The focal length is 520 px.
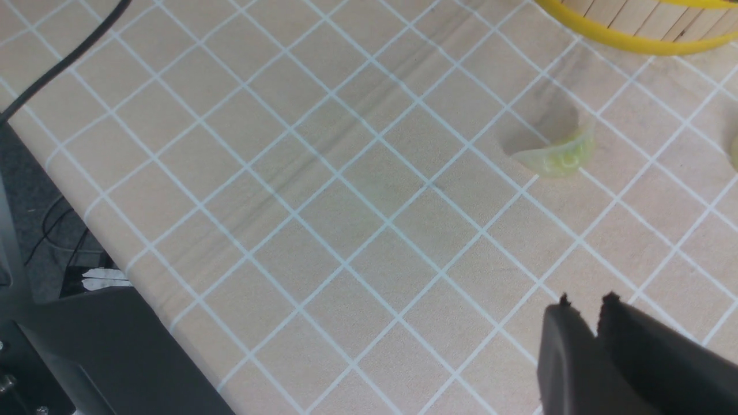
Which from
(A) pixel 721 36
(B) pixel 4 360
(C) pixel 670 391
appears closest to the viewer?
(C) pixel 670 391

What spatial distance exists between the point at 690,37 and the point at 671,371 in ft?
1.181

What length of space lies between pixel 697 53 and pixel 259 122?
0.324 meters

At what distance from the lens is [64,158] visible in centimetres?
36.3

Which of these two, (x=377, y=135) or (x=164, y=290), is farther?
(x=377, y=135)

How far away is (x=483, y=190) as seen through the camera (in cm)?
35.6

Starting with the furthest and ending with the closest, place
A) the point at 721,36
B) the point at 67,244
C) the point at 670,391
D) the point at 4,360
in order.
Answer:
the point at 67,244 > the point at 721,36 > the point at 4,360 > the point at 670,391

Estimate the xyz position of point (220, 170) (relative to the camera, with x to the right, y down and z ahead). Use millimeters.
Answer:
(-110, -32, 361)

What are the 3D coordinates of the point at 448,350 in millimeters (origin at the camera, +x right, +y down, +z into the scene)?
(42, 83, 326)

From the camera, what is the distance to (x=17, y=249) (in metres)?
0.523

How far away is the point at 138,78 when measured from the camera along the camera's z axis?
15.03 inches

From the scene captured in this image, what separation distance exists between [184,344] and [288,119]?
16.6cm

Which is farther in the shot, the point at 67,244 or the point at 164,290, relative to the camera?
the point at 67,244

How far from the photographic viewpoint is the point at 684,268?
340 mm

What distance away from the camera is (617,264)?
0.340m

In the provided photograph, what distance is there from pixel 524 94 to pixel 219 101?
21.8 centimetres

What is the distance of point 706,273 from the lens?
339 millimetres

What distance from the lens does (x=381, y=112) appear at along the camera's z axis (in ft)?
1.224

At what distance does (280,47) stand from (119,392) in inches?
14.62

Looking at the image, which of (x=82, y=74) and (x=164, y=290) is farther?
(x=82, y=74)

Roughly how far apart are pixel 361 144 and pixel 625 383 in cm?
29.1

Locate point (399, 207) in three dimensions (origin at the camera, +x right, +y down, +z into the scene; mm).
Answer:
(13, -7, 353)

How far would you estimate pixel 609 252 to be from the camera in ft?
1.125
